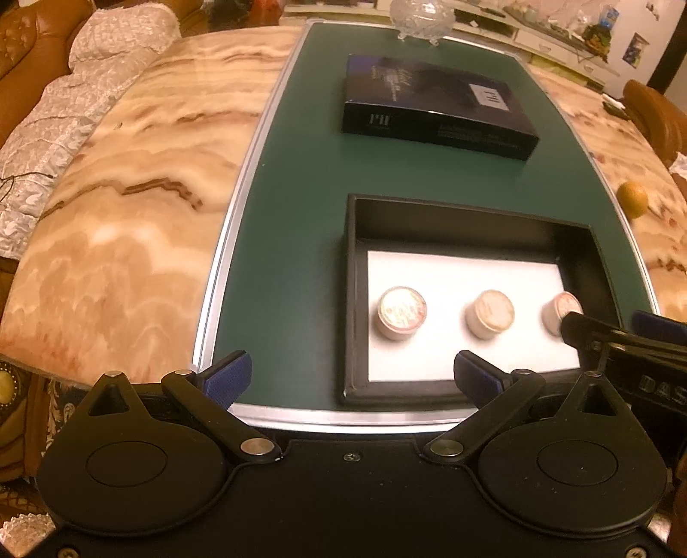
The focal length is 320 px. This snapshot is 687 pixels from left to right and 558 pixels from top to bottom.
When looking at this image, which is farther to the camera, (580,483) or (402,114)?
(402,114)

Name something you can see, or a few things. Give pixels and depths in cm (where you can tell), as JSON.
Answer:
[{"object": "marble table", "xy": [120, 206], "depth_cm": 32.1}, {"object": "glass bowl", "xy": [423, 16]}, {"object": "green mat", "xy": [292, 240], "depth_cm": 30.1}, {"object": "orange", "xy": [631, 198]}, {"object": "open black box", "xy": [354, 295]}]

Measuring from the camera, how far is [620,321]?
22.1cm

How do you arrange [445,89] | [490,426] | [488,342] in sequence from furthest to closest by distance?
[445,89] → [488,342] → [490,426]

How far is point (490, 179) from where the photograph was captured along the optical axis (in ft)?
1.211

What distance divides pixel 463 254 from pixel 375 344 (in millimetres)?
130

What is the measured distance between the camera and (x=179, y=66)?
50.5 cm

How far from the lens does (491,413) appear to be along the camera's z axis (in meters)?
0.071

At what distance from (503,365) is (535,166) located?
1.019ft

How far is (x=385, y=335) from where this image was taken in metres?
0.258

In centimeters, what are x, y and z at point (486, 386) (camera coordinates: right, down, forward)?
(4.9, 4.0, 10.4)

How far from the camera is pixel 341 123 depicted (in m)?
0.394

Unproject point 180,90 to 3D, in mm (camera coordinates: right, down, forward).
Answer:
(-310, -338, 452)

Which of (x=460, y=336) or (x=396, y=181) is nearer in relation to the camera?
(x=460, y=336)

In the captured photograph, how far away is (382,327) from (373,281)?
0.050m

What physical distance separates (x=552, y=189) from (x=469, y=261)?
211 mm

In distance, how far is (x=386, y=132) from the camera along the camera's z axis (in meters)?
0.378

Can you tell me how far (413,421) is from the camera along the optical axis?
9.09 inches
